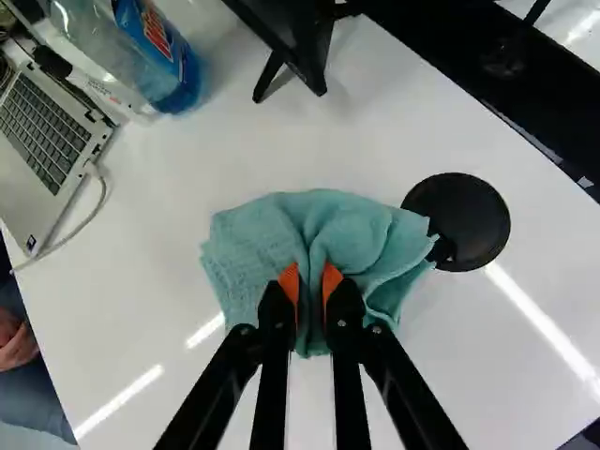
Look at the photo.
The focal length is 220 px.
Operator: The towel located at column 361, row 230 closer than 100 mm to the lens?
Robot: No.
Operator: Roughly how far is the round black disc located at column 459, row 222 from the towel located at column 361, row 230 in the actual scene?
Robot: 103 mm.
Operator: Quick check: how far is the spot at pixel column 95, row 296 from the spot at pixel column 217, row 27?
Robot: 381 mm.
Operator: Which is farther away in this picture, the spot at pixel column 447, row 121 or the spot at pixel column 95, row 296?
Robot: The spot at pixel column 95, row 296.
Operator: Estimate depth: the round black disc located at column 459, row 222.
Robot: 195 mm.
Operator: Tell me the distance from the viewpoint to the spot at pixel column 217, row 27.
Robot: 289 mm.
